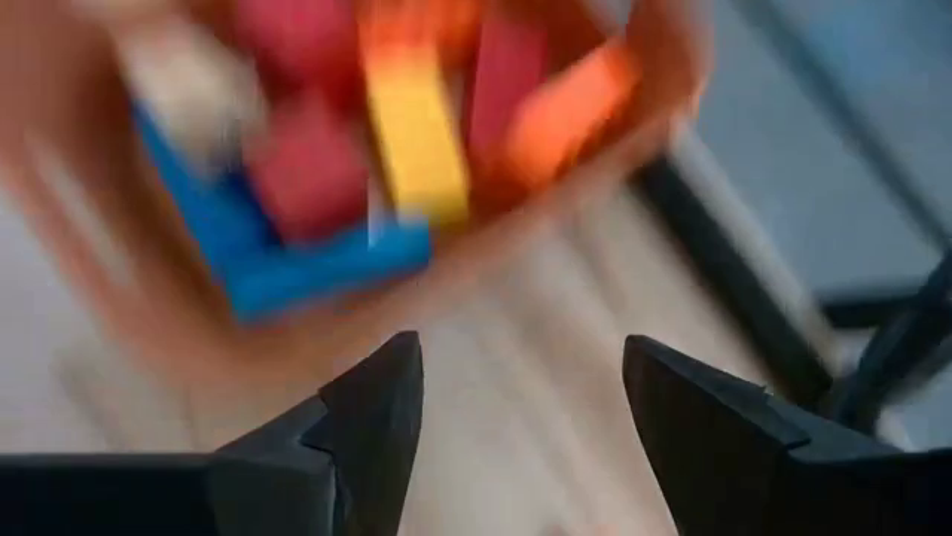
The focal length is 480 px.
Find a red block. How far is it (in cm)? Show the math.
Pixel: (305, 163)
Edges: (257, 194), (357, 149)
Apparent span = √((357 − 257)² + (194 − 149)²) = 110 px
True span ≈ 3.5 cm
Depth = focal length × true span ÷ apparent span = 480 × 3.5 ÷ 110 = 15.3 cm
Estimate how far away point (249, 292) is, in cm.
15.9
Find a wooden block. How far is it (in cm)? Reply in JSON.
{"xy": [418, 139], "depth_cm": 17.8}
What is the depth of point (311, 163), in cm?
15.4
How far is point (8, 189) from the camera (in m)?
0.185
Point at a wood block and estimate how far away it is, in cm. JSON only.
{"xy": [194, 82], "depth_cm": 16.2}
